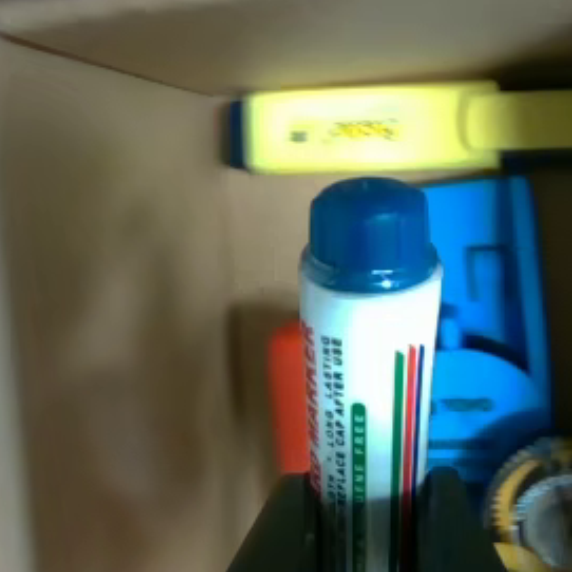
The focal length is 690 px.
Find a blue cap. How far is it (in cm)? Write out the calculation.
Position in the image: (370, 256)
Edge pixels: (311, 235), (427, 235)
Size in pixels = 427 - 311 = 116 px
Actual size: about 1.2 cm
Depth = focal length * actual size / size in pixels = 690 * 1.2 / 116 = 7.1 cm
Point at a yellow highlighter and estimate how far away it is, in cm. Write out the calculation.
Position in the image: (406, 127)
Edge pixels: (426, 85), (429, 169)
Size in pixels = sqrt((429 - 426)^2 + (169 - 85)^2) = 84 px
Actual size: about 2.4 cm
Depth = focal length * actual size / size in pixels = 690 * 2.4 / 84 = 19.7 cm
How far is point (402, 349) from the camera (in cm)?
7.4
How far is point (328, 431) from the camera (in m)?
0.079
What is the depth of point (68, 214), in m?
0.157
